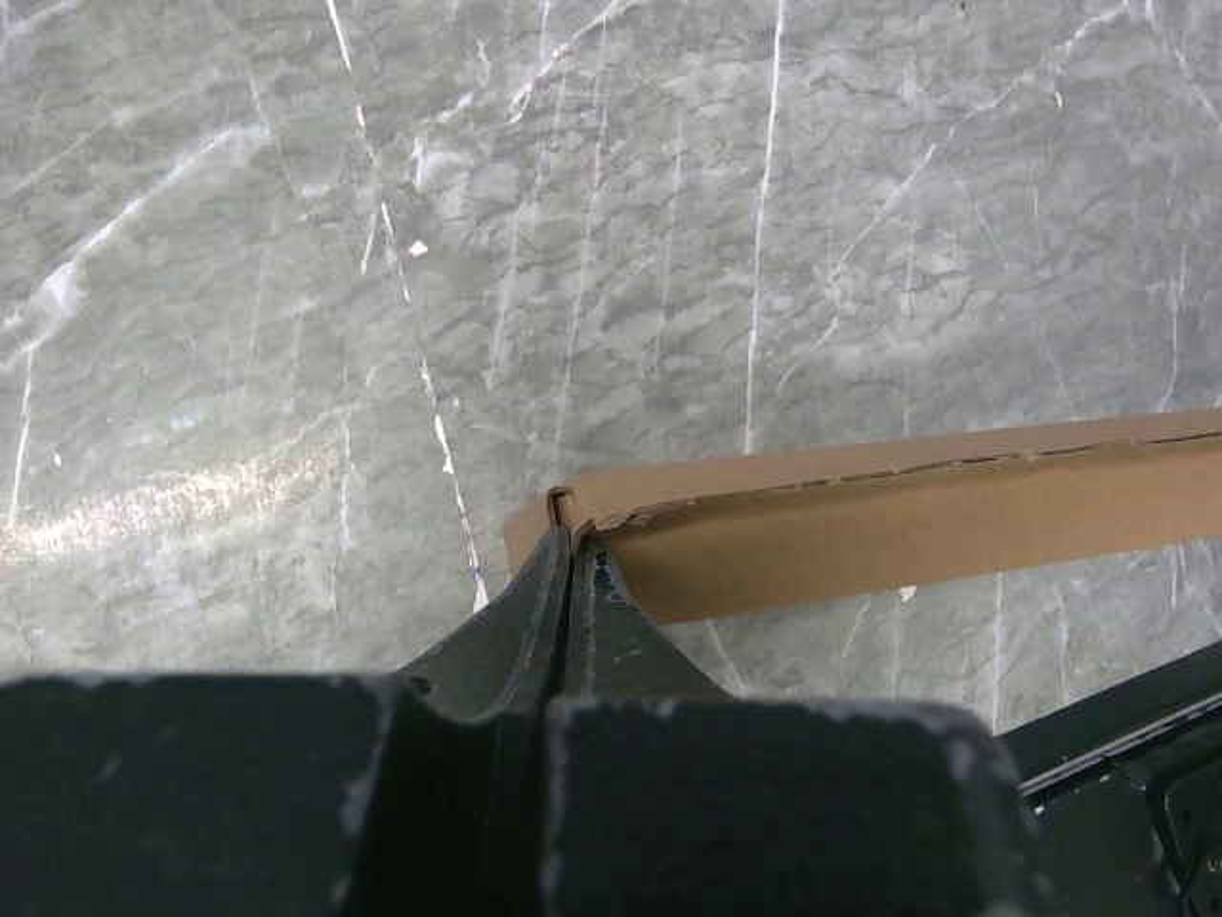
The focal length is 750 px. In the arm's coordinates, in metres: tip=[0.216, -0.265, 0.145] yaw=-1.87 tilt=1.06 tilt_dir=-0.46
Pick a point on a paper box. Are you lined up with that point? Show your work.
Paper box: at (917, 512)
Spot straight below the gripper: (494, 563)
Error right in the picture ≈ 0.075 m
Error up in the picture ≈ 0.009 m
Picture right, in the arm's axes = (cos(yaw), sin(yaw)) = (cos(-1.87), sin(-1.87)) = (-0.295, -0.956)
Picture up, in the arm's axes = (-sin(yaw), cos(yaw)) = (0.956, -0.295)
Move = error right · picture right + error up · picture up = 0.075 · (-0.295, -0.956) + 0.009 · (0.956, -0.295) = (-0.014, -0.074) m
Target = tip + move = (0.216, -0.265) + (-0.014, -0.074) = (0.202, -0.339) m
Length of the move = √((-0.014)² + (-0.074)²) = 0.075 m
Lined up (within 0.02 m)? 0.075 ≥ 0.02, so no
